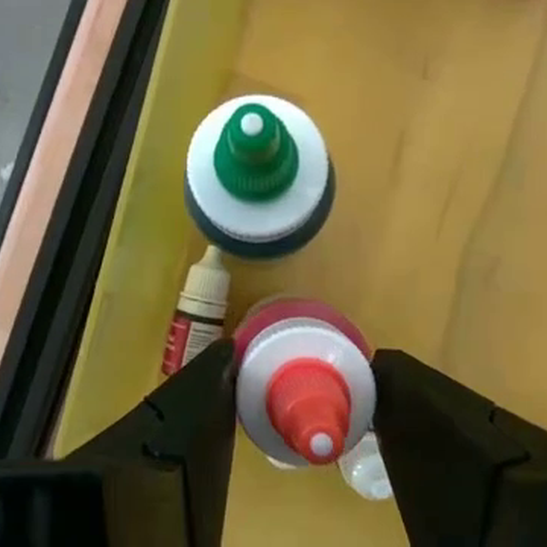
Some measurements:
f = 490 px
Suppose someone insists the tiny bottle at (195,310) is not closer to the camera than the green cap at (260,167). Are they right or wrong? right
Seen from the camera, does reaching the red cap at (303,398) from its left put the hand between the tiny bottle at (195,310) and the red cap at (303,398)? yes
Which way would a fan aimed from the tiny bottle at (195,310) at the red cap at (303,398) push the air, left or right as seen by the camera? right
If objects were handed over in order from the top of the image to the bottom, which of the red cap at (303,398) or the green cap at (260,167) would be handed over first? the green cap
Suppose a laser rangefinder on the camera measures both. Which reflection returns later, the tiny bottle at (195,310) or the green cap at (260,167)? the tiny bottle
If the image were displayed upside down on a monitor, which of the red cap at (303,398) or the green cap at (260,167) would a viewer see further up the screen? the red cap
